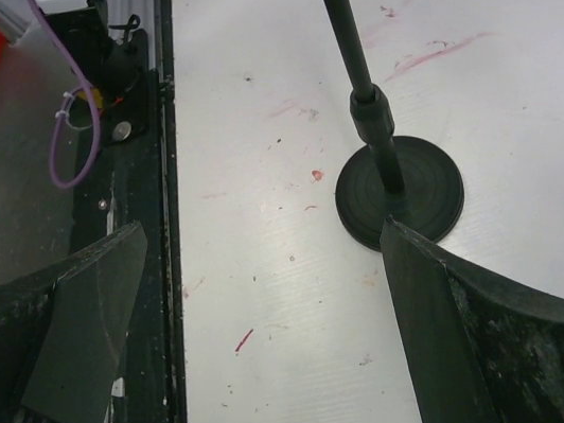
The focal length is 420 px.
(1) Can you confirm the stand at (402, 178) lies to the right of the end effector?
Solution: Yes
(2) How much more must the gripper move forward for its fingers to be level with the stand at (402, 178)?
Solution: 0.140 m
